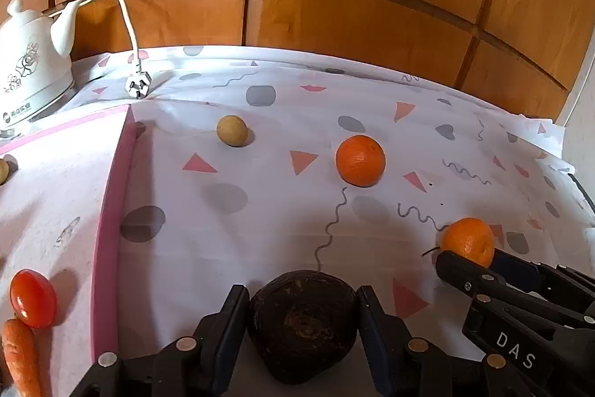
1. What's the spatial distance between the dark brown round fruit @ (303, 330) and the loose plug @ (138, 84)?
About 32.6 cm.
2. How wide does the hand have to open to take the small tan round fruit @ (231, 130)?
Looks like 2.6 cm.
